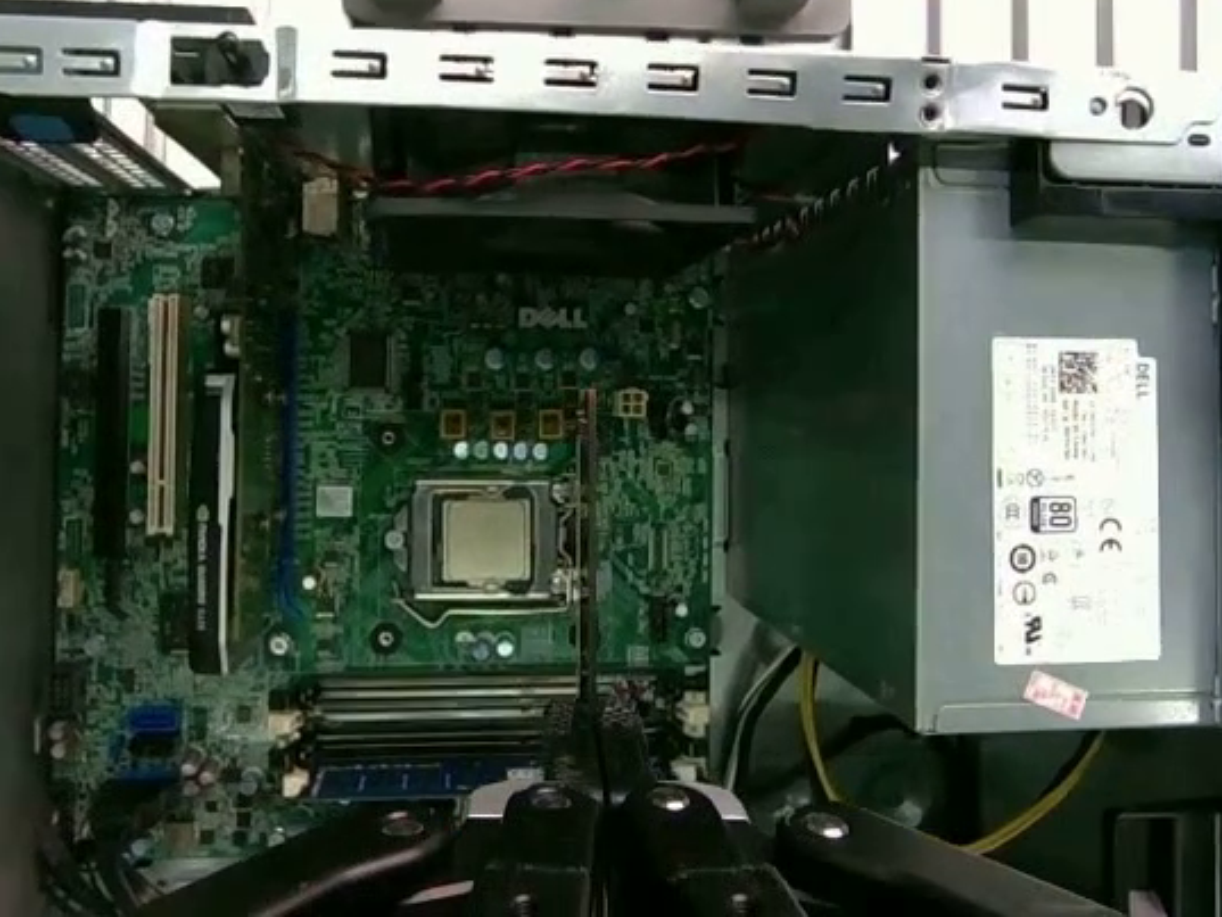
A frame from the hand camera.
the CPU socket at <481, 535> width, estimated: 2.2 inches
sensor-to-motherboard at <319, 474> distance: 13.3 inches
the CPU socket at <481, 535> camera depth: 13.3 inches
